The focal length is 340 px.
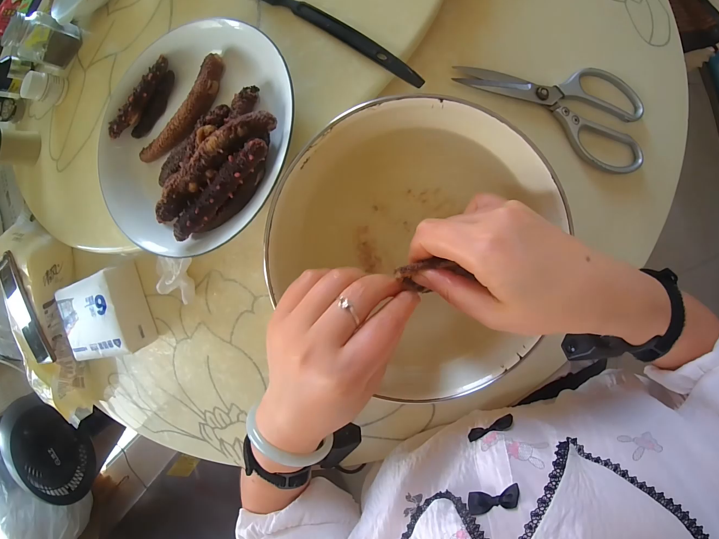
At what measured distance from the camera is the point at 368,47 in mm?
210

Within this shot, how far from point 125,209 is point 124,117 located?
0.079 metres

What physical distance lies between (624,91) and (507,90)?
141 millimetres

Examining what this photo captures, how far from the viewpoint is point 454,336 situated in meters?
0.266

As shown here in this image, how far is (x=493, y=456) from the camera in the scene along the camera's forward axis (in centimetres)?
20.7

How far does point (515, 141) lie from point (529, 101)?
0.100 m

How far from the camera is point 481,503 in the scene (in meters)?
0.177

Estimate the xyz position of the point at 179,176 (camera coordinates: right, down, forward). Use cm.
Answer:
(-12.3, -6.3, 19.9)

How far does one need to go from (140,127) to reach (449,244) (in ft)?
0.875

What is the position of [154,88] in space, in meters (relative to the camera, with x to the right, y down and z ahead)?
(-0.170, -0.149, 0.208)

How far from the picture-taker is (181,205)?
20.5 cm

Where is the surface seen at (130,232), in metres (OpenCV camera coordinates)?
(-0.188, -0.030, 0.226)

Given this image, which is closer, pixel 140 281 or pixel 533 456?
pixel 533 456

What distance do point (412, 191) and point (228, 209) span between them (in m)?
0.143

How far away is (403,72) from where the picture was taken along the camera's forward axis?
8.36 inches

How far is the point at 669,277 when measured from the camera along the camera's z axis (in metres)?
0.164

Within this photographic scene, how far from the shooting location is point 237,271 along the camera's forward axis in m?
0.304

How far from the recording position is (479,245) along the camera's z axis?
0.540 feet

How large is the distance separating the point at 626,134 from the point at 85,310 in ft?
1.936
